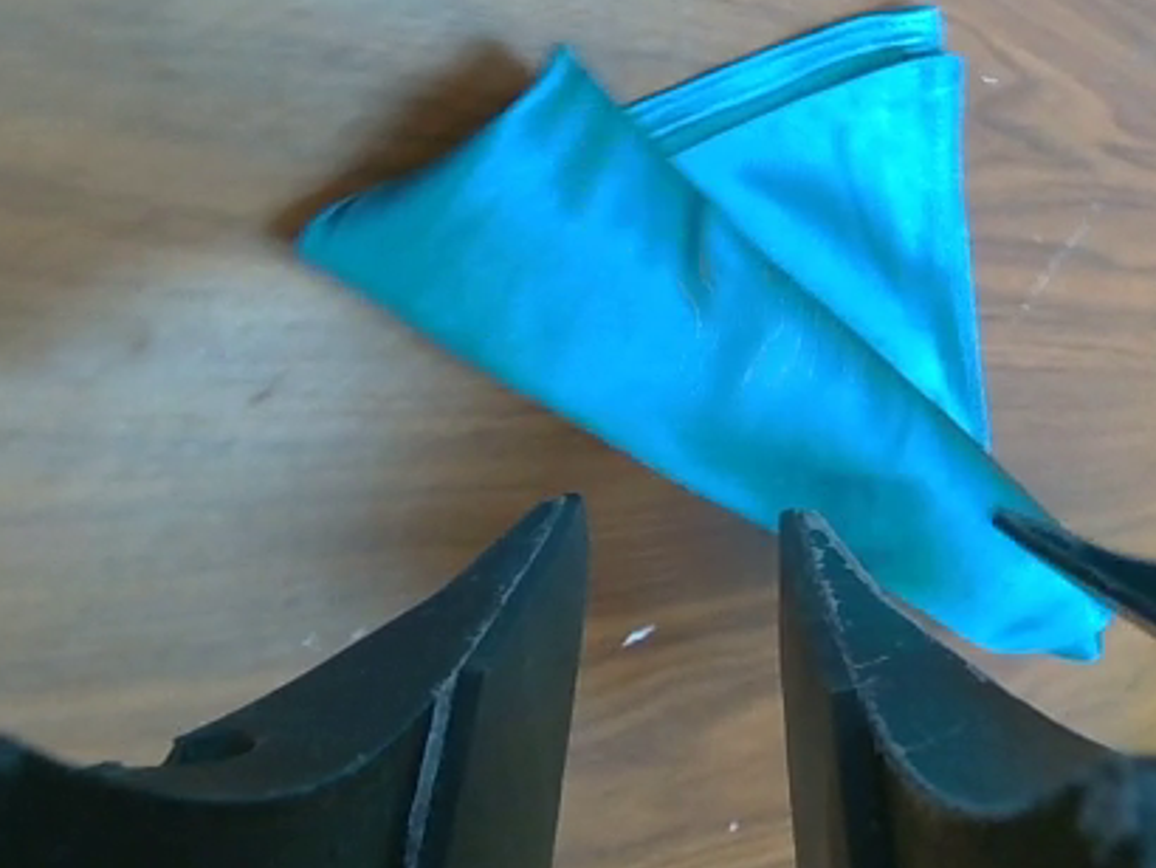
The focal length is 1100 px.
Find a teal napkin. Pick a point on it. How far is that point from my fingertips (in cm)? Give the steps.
Where the fingertips would meet: pixel (679, 529), depth ≈ 14.8 cm
Teal napkin: pixel (717, 269), depth ≈ 22.6 cm
Forward = object depth - fingertip depth = 22.6 - 14.8 = 7.8 cm
Right of the fingertips ≈ 0.4 cm
Down from the fingertips ≈ -4.0 cm
Straight-line distance = sqrt(forward^2 + right^2 + down^2) = sqrt(7.8^2 + 0.4^2 + (-4.0)^2) = 8.8 cm
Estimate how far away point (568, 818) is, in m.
0.283
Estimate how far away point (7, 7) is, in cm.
16.0
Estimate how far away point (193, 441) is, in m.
0.197
